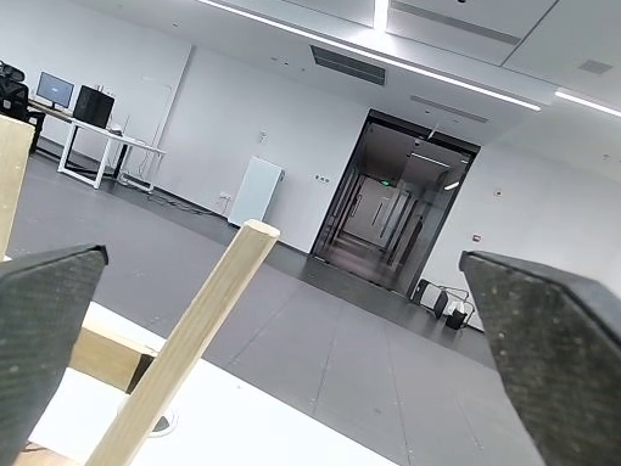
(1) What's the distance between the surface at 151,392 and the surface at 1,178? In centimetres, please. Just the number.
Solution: 15.7
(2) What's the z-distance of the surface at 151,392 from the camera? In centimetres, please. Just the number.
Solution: 19.7
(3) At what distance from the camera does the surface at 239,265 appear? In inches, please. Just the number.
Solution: 7.7
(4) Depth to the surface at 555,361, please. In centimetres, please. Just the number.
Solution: 6.5
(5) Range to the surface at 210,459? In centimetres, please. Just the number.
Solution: 33.1
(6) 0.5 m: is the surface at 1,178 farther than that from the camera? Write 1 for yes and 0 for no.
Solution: 0
